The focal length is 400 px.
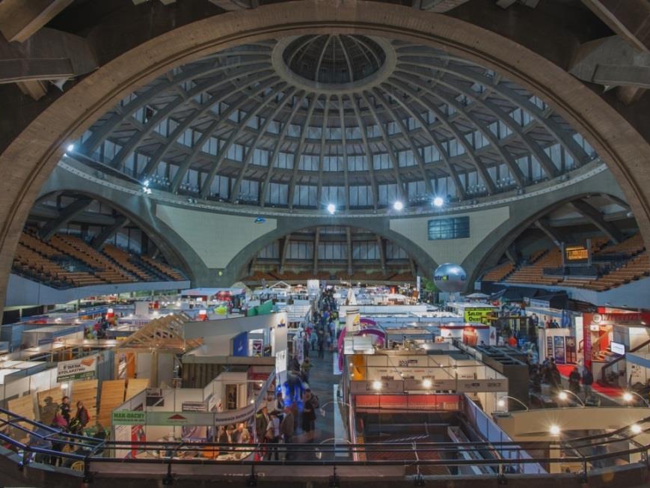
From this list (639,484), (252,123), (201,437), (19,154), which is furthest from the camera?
(252,123)

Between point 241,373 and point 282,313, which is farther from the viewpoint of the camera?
point 282,313

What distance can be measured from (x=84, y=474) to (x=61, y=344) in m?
10.9

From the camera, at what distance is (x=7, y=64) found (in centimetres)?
827

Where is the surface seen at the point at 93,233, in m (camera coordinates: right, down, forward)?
(-21.15, -0.99, 37.09)

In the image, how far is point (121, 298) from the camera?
34850 millimetres

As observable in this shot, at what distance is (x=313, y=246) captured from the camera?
167 feet

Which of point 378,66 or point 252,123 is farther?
point 252,123

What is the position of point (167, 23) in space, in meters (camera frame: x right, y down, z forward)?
(-3.94, -5.53, 10.14)

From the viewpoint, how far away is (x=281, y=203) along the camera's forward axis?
44.3 meters

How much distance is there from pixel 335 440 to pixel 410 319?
450 inches

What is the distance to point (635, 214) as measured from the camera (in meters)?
13.2

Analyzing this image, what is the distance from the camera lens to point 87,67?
10277 millimetres

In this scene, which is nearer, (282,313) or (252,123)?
(282,313)

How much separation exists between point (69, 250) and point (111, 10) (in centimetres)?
2601

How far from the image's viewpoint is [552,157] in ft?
104

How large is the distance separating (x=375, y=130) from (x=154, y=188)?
21040 mm

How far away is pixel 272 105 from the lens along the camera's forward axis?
33709 millimetres

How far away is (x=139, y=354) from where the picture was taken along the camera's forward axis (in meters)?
13.4

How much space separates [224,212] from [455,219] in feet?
74.4

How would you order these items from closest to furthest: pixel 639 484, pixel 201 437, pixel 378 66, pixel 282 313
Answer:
pixel 639 484 < pixel 201 437 < pixel 282 313 < pixel 378 66

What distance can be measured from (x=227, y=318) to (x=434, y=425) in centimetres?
832

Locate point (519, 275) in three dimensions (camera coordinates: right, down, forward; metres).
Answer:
(17.72, 2.83, 35.77)
